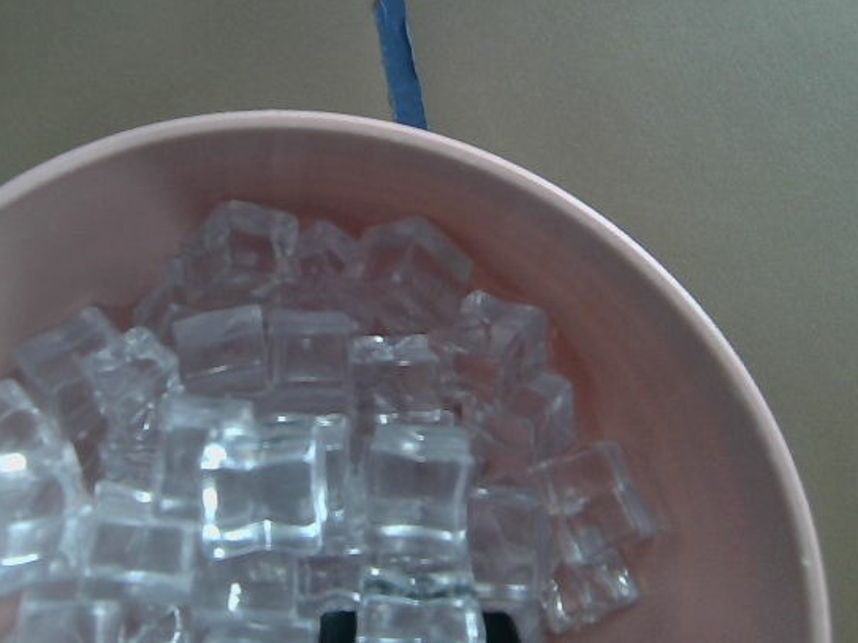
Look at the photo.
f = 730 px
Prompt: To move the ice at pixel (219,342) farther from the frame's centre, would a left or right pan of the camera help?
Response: Right.

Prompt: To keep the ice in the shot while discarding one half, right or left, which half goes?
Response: Right.

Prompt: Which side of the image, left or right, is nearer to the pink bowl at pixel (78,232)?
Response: Left.

